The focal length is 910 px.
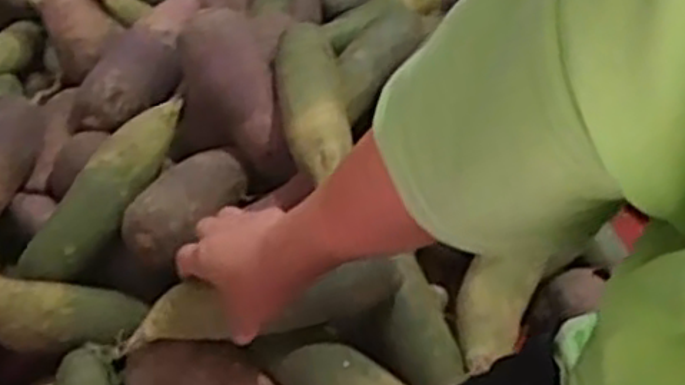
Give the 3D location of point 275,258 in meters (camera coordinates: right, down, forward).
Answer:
(-0.044, 0.042, 0.594)

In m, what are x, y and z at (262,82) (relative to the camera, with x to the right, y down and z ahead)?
(-0.074, -0.101, 0.837)

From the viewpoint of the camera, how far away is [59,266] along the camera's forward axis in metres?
0.758

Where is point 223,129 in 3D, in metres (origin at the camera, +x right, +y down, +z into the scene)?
(-0.117, -0.062, 0.895)

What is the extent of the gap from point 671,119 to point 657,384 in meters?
0.077

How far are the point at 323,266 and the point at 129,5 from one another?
0.644m

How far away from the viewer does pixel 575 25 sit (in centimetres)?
27.0

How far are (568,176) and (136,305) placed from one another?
55.0 cm

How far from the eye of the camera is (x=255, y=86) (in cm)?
83.0

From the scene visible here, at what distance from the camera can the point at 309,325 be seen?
2.369 feet

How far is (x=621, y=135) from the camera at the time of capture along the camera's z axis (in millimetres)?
271

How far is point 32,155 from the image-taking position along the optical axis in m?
0.867

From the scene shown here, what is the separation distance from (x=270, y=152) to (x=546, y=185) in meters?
0.532

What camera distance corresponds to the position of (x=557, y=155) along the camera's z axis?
0.989 feet

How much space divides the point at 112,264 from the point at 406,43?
1.184 feet

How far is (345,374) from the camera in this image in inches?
27.63

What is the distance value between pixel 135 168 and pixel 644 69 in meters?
0.598

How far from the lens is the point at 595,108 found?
27.1 centimetres
